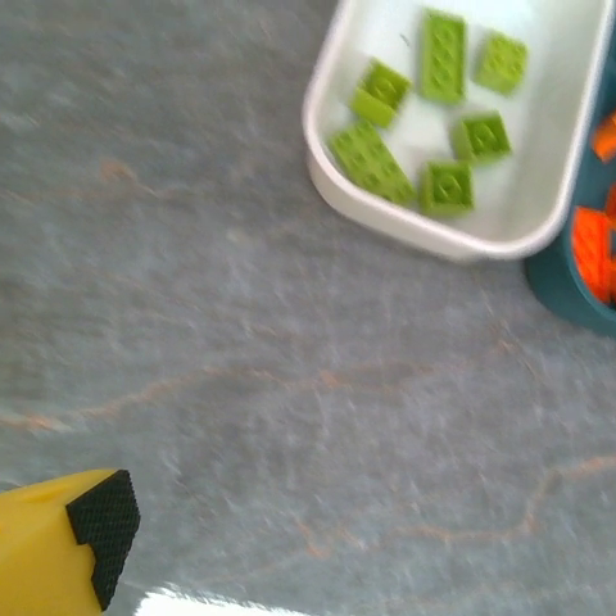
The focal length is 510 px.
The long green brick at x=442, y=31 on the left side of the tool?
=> Nope
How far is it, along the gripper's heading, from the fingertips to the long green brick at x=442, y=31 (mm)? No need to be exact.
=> 335
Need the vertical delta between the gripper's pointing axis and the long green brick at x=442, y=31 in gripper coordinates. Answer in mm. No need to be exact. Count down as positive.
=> -94
